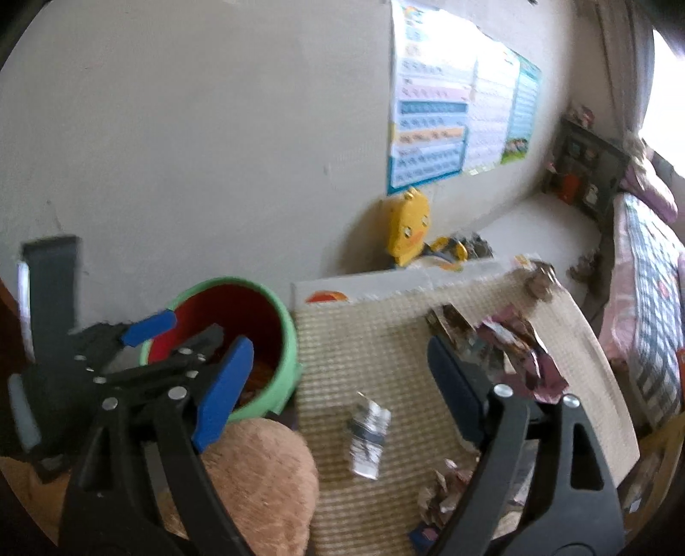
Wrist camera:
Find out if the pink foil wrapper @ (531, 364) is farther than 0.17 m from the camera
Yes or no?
yes
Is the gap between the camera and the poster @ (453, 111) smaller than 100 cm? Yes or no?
yes
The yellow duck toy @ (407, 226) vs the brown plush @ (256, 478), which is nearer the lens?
The brown plush, it seems.
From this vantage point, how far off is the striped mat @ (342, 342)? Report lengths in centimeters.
Roughly 35.3 cm.
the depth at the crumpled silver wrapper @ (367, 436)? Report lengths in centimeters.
That's 22.7 cm.
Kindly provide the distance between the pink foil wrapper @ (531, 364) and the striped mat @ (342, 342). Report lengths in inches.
Just about 9.8 in.
